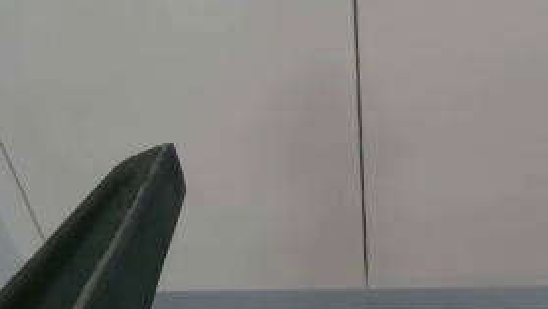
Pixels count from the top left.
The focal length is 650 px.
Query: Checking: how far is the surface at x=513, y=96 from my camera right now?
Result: 67.2 centimeters
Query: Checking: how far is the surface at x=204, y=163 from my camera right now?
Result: 76.8 centimeters
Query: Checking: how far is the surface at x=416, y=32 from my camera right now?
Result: 64.6 centimeters
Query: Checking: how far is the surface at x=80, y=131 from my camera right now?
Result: 75.6 centimeters
